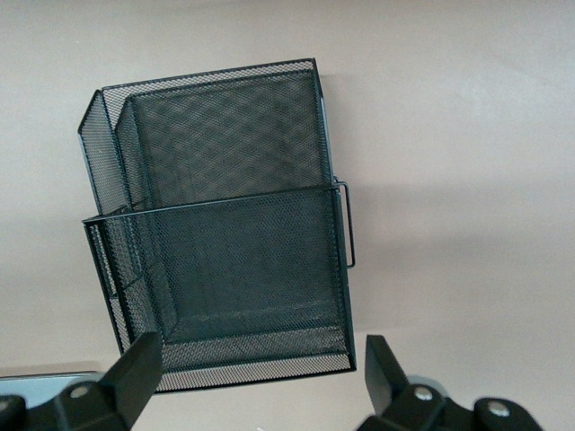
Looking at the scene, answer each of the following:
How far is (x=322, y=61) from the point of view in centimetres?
44.3

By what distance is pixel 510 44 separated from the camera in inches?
17.21

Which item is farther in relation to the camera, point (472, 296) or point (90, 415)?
point (472, 296)

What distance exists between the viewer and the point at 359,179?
1.554ft

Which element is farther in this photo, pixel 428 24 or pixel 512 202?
pixel 512 202

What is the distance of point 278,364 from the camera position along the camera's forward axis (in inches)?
15.19

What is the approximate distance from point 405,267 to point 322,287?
12.4 centimetres

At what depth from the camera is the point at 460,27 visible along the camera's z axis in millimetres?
433

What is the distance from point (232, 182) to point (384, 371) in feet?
1.267

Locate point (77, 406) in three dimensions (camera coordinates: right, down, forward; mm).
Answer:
(-61, 55, 99)

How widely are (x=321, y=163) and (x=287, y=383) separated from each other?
34.3 cm

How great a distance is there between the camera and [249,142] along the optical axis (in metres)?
0.463

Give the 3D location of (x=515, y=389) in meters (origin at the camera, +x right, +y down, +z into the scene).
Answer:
(0.353, 0.270, 0.539)

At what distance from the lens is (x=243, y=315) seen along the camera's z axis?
508mm

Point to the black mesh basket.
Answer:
(224, 204)

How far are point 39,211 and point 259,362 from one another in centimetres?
37.5

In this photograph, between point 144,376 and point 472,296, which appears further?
point 472,296

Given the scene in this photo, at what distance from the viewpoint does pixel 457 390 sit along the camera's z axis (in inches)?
21.28
